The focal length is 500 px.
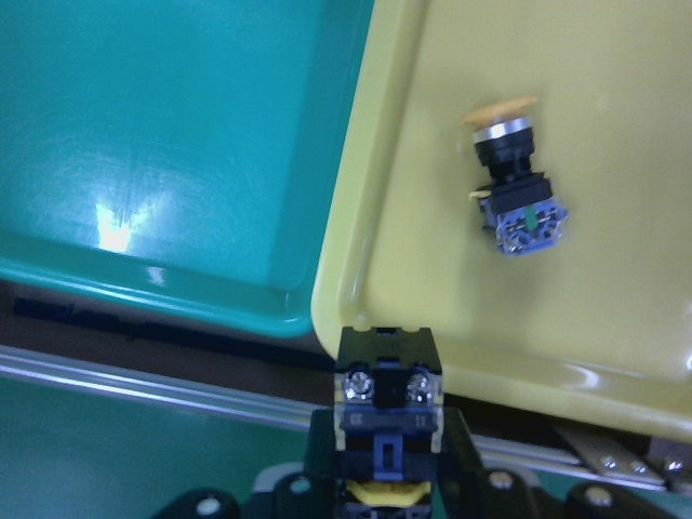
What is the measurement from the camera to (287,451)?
0.221 meters

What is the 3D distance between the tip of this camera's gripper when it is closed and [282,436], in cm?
7.5

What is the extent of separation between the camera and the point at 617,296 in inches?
11.05

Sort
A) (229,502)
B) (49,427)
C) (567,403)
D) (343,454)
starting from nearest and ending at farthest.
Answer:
(229,502) → (343,454) → (49,427) → (567,403)

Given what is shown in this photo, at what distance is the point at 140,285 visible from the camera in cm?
25.9

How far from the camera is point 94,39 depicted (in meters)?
0.266

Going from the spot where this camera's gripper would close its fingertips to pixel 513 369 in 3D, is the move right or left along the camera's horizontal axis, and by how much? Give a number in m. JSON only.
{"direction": "right", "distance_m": 0.076}

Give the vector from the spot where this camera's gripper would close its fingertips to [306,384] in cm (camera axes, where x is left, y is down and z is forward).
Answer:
(3.4, 0.9, 10.7)

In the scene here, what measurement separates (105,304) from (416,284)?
175 millimetres

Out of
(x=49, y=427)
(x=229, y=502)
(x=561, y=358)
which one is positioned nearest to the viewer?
(x=229, y=502)

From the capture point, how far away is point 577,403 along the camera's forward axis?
25.9cm

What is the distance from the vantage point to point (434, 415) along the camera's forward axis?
0.427 feet

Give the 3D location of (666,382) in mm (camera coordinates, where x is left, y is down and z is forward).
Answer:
(-181, 70, 286)

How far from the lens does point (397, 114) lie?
26.7 centimetres

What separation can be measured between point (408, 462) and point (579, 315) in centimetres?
19.1

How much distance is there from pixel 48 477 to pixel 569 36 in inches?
13.17

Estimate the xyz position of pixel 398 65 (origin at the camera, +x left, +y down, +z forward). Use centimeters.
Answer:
(-2.5, -9.7, 25.2)

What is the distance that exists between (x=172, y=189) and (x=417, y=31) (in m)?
0.156

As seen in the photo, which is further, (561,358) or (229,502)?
(561,358)

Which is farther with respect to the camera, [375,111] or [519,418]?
[519,418]

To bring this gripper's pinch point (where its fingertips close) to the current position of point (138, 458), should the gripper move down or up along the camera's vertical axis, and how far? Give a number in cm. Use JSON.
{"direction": "down", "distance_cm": 3.1}

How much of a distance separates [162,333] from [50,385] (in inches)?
2.87

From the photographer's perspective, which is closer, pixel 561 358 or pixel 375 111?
pixel 375 111

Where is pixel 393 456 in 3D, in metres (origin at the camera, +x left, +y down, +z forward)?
(-0.011, 0.051, 0.129)

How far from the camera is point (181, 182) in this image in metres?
0.274

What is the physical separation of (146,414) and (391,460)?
0.445 ft

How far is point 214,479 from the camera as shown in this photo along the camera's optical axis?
0.223m
